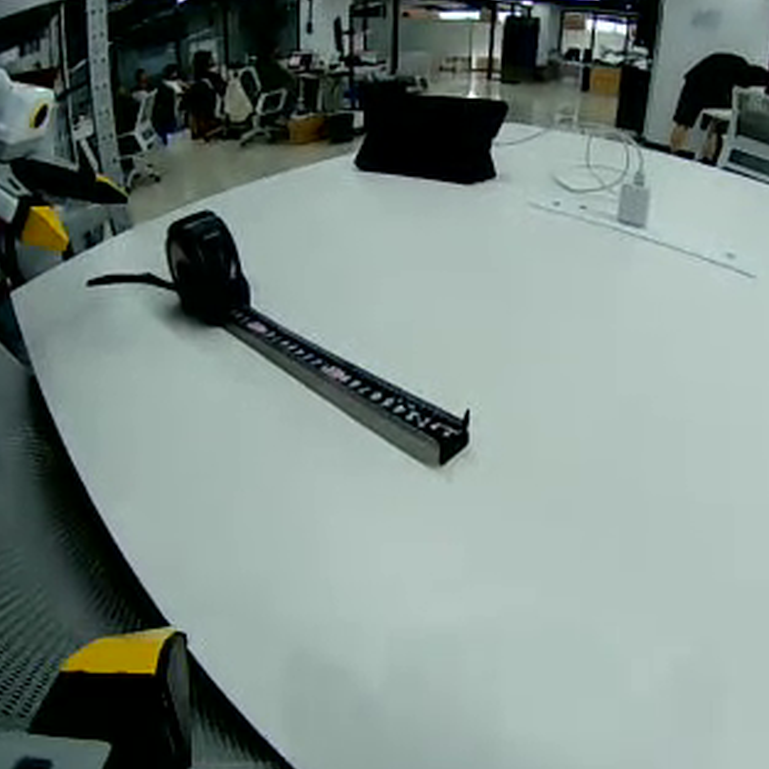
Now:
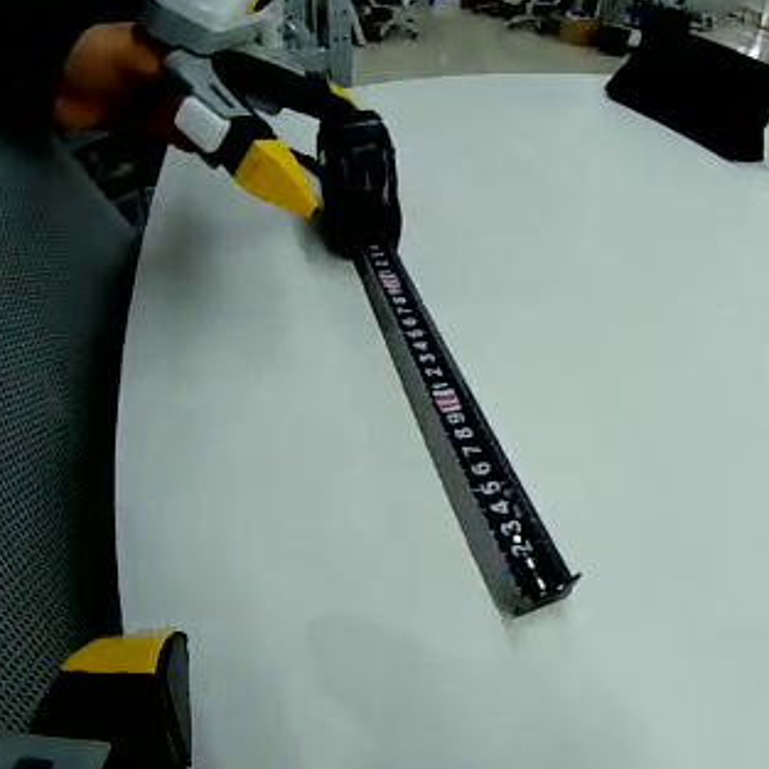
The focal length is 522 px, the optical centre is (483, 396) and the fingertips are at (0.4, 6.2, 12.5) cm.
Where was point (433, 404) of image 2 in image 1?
[325, 379]
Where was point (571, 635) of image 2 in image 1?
[484, 466]
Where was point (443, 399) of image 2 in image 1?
[330, 373]
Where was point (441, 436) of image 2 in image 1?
[340, 391]
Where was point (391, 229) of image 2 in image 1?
[243, 296]
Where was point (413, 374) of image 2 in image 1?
[301, 370]
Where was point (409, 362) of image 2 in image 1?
[294, 365]
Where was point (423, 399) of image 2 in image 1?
[316, 380]
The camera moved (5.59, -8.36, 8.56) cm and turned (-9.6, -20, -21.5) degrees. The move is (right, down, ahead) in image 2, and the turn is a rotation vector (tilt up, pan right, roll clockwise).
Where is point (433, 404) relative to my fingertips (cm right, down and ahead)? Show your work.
Same point in image 1: (325, 379)
Lens distortion: small
Without the rotation = (325, 379) rotated by (9.6, 20, 21.5) degrees = (540, 271)
Shift in y = 271 − 404 = -133 px
Pixels from centre = 271 − 396 = -125 px
Depth = (focal length × move down − pixels from centre × move ahead) ÷ shift = (522 × (-8.36) − (-125) × 8.56) ÷ (-133) = (-4363.92 − (-1070)) ÷ (-133) = -3293.92 ÷ (-133) = 24.8 cm
Right of the camera = (x − centre x) × depth ÷ focal length = (433 − 483) × 24.8 ÷ 522 = -2.4 cm
Down from the camera = (y − centre y) × depth ÷ focal length = (404 − 396) × 24.8 ÷ 522 = 0.4 cm
Offset = (right, down, depth) − fingertips = (-2.4, 0.4, 24.8) − (0.4, 6.2, 12.5) = (-2.8, -5.8, 12.3) cm
Would the fingertips close on that exact spot? no
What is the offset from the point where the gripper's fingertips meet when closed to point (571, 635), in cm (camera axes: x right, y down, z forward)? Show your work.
Same point in image 1: (484, 466)
Lens distortion: too large to triangulate
Estimated depth ≈ 18.3 cm
Right of the camera ≈ 3.3 cm
Down from the camera ≈ 9.2 cm
Offset = (right, down, depth) − fingertips = (3.3, 9.2, 18.3) − (0.4, 6.2, 12.5) = (2.9, 3.0, 5.8) cm
Would the fingertips close on that exact spot? no
